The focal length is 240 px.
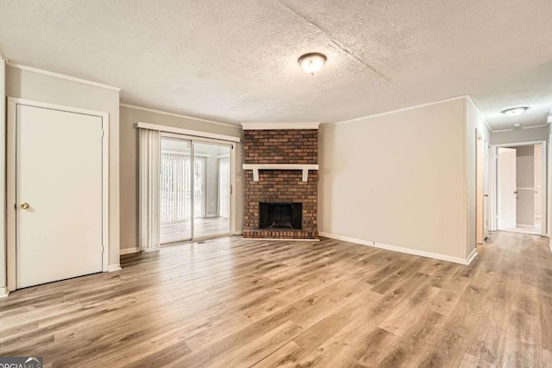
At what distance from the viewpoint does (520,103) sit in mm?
3854

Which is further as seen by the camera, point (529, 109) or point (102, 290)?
point (529, 109)

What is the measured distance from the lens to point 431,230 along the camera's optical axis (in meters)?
3.97

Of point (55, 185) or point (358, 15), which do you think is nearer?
point (358, 15)

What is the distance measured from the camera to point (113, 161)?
3.32 metres

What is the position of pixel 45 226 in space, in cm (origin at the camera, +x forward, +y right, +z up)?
(287, -274, -51)

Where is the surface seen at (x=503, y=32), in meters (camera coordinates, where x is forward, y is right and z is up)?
(2.03, 1.92, 1.28)

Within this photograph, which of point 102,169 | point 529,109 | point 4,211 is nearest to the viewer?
point 4,211

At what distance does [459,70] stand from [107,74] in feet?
13.6

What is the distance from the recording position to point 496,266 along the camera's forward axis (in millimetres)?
3577

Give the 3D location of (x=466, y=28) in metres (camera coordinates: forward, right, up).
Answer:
(1.99, 1.57, 1.29)

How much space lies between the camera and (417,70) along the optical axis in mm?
2770

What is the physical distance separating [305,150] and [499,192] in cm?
532

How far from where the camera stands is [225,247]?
4.52 metres

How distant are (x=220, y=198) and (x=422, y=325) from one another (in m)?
6.31

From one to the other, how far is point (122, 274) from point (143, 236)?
3.86 feet

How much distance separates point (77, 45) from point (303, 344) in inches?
132

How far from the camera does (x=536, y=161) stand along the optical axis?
22.0 feet

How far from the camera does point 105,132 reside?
10.6ft

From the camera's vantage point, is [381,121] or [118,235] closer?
[118,235]

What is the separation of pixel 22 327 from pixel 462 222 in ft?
17.2

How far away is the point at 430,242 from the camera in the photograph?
398 centimetres

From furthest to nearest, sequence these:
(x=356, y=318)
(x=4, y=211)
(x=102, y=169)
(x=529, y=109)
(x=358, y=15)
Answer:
(x=529, y=109) → (x=102, y=169) → (x=4, y=211) → (x=356, y=318) → (x=358, y=15)
